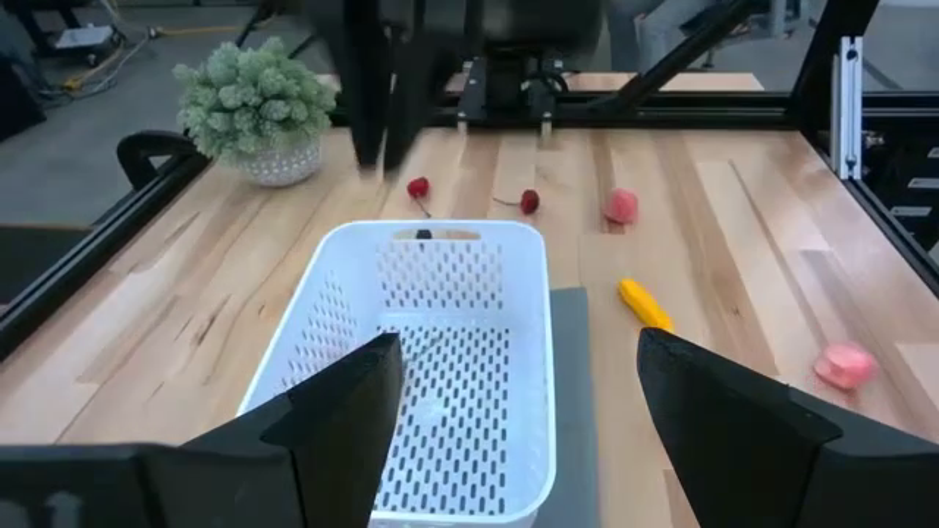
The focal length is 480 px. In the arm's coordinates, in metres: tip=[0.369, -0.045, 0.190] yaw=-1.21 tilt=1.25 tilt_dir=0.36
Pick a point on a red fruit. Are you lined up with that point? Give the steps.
Red fruit: pixel (418, 185)
Spot straight below the gripper: below the picture
Gap right in the picture: about -0.072 m
Gap up in the picture: about 0.372 m
Picture right, in the arm's axes = (cos(yaw), sin(yaw)) = (cos(-1.21), sin(-1.21)) = (0.353, -0.936)
Picture up, in the arm's axes = (-sin(yaw), cos(yaw)) = (0.936, 0.353)
Move = gap right * picture right + gap up * picture up = -0.072 * (0.353, -0.936) + 0.372 * (0.936, 0.353) = (0.323, 0.199) m
Goal = tip + move = (0.369, -0.045) + (0.323, 0.199) = (0.692, 0.154) m
Distance to move = sqrt(0.323^2 + 0.199^2) = 0.379 m
Lined up (within 0.02 m)? 0.379 >= 0.02, so no
